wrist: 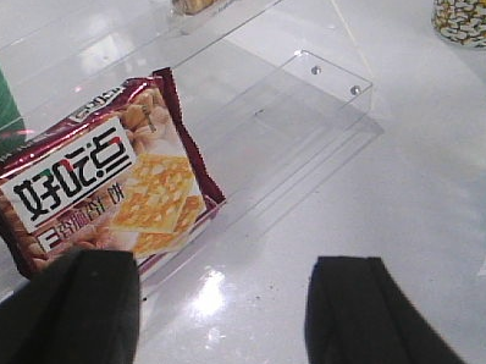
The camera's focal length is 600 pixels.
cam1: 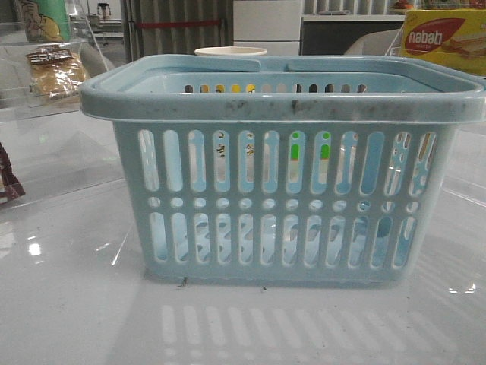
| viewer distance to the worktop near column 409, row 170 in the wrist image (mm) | 481 |
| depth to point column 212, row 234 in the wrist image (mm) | 451 |
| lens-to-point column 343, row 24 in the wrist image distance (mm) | 620 |
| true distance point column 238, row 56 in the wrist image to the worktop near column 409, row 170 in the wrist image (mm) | 214 |
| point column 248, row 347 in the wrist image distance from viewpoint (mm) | 391 |
